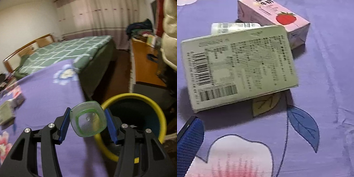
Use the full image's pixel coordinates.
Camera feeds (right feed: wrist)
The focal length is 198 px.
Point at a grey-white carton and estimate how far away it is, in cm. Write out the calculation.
Location: (239, 67)
Endpoints: (230, 31), (246, 100)
Apparent size = sqrt((246 - 230)**2 + (100 - 31)**2) = 71 px
Physical size ~ 7.3 cm
Distance from the camera = focal length * physical size / apparent size = 198 * 7.3 / 71 = 20.4 cm
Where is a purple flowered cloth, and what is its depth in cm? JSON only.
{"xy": [347, 62], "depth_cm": 29.3}
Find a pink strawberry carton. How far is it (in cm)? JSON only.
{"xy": [275, 17], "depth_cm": 28.3}
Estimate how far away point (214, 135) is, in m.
0.182
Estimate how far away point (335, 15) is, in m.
0.394
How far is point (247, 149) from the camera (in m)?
0.178
